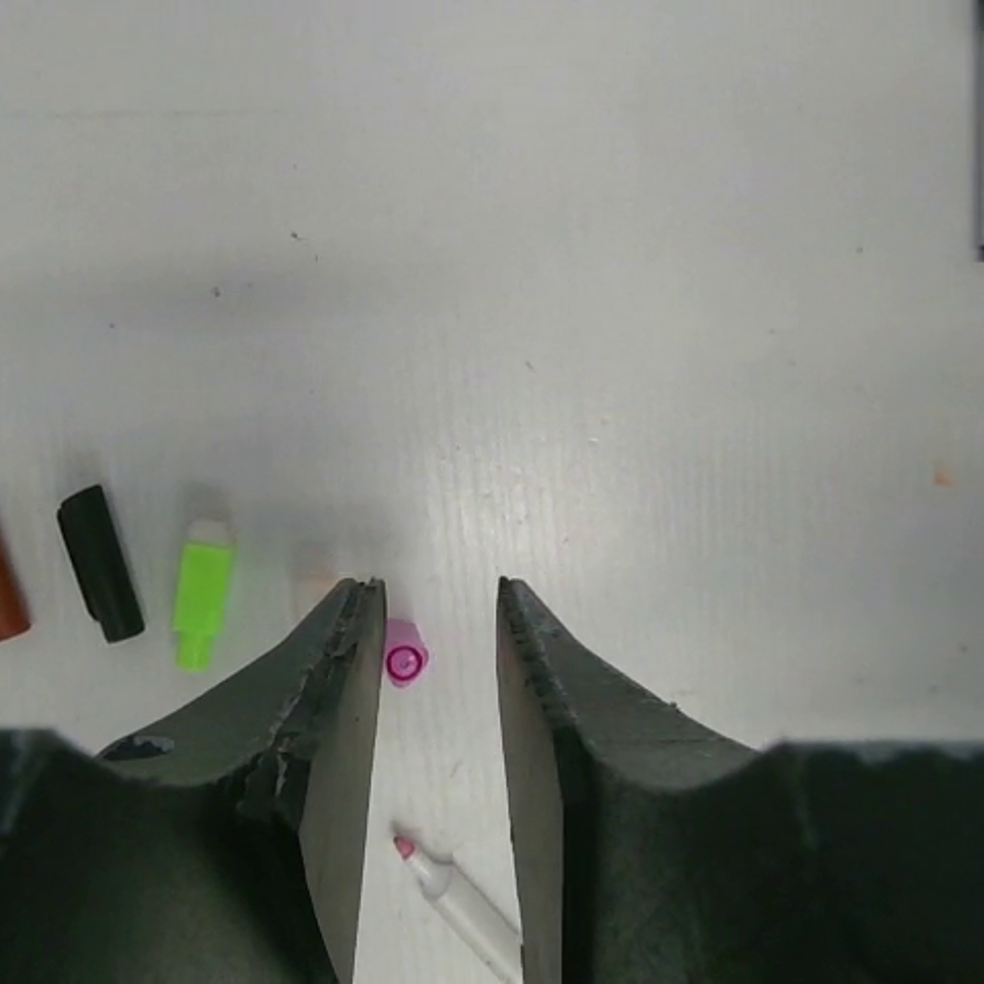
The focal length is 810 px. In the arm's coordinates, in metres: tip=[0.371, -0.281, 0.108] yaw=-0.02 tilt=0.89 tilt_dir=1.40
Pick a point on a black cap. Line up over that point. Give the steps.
Black cap: pixel (89, 531)
Spot straight below the gripper: (389, 561)
Gap right in the image ≈ -0.080 m
Gap up in the image ≈ 0.009 m
Image right, in the arm's axes = (cos(yaw), sin(yaw)) = (cos(-0.02), sin(-0.02)) = (1.000, -0.020)
Image up, in the arm's axes = (-sin(yaw), cos(yaw)) = (0.020, 1.000)
Move = gap right × image right + gap up × image up = -0.080 × (1.000, -0.020) + 0.009 × (0.020, 1.000) = (-0.080, 0.011) m
New position = tip + move = (0.371, -0.281) + (-0.080, 0.011) = (0.291, -0.270) m
Distance to move = √((-0.080)² + 0.011²) = 0.081 m
Lined up to begin with (within 0.02 m)? 0.081 ≥ 0.02, so no
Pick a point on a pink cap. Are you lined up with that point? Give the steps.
Pink cap: pixel (406, 654)
Spot straight below the gripper: (389, 561)
Gap right in the image ≈ 0.001 m
Gap up in the image ≈ -0.022 m
Image right, in the arm's axes = (cos(yaw), sin(yaw)) = (cos(-0.02), sin(-0.02)) = (1.000, -0.020)
Image up, in the arm's axes = (-sin(yaw), cos(yaw)) = (0.020, 1.000)
Move = gap right × image right + gap up × image up = 0.001 × (1.000, -0.020) + (-0.022) × (0.020, 1.000) = (0.001, -0.022) m
New position = tip + move = (0.371, -0.281) + (0.001, -0.022) = (0.372, -0.303) m
Distance to move = √(0.001² + (-0.022)²) = 0.022 m
Lined up (within 0.02 m)? 0.022 ≥ 0.02, so no
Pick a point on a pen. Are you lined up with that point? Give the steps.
Pen: pixel (462, 903)
Spot straight below the gripper: (389, 561)
Gap right in the image ≈ 0.022 m
Gap up in the image ≈ -0.103 m
Image right, in the arm's axes = (cos(yaw), sin(yaw)) = (cos(-0.02), sin(-0.02)) = (1.000, -0.020)
Image up, in the arm's axes = (-sin(yaw), cos(yaw)) = (0.020, 1.000)
Move = gap right × image right + gap up × image up = 0.022 × (1.000, -0.020) + (-0.103) × (0.020, 1.000) = (0.020, -0.103) m
New position = tip + move = (0.371, -0.281) + (0.020, -0.103) = (0.391, -0.384) m
Distance to move = √(0.020² + (-0.103)²) = 0.105 m
Lined up (within 0.02 m)? 0.105 ≥ 0.02, so no
